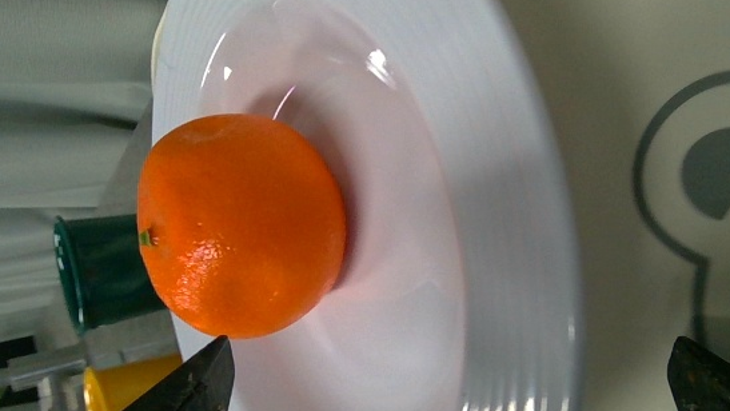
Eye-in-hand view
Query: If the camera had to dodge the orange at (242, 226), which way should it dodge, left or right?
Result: Right
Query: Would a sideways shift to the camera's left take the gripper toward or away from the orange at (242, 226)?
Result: Toward
